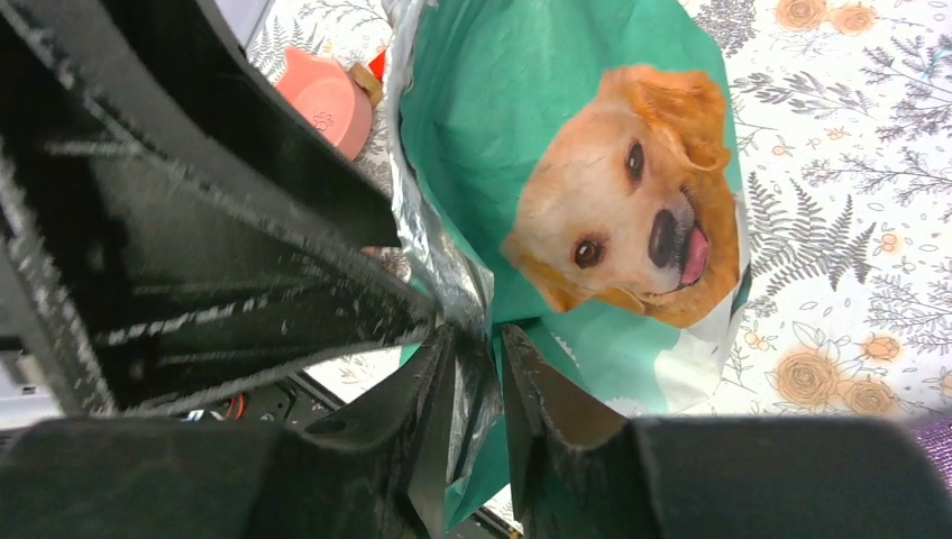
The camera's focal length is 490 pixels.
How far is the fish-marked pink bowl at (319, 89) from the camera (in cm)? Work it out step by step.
Physical size ≈ 13.0 cm
Edges: (284, 53), (367, 136)
Apparent size = √((367 − 284)² + (136 − 53)²) = 117 px
Depth = focal length × physical size / apparent size = 490 × 13.0 / 117 = 54.4 cm
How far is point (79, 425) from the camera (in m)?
0.034
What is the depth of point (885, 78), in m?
0.387
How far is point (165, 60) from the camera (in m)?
0.135
